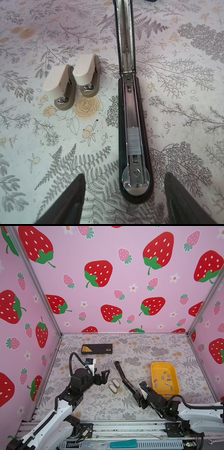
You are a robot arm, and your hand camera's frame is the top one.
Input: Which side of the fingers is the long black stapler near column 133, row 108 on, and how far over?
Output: 1.1 cm right.
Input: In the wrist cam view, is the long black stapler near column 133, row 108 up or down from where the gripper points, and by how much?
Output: 2.1 cm up.
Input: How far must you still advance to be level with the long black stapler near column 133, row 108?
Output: 7.1 cm.
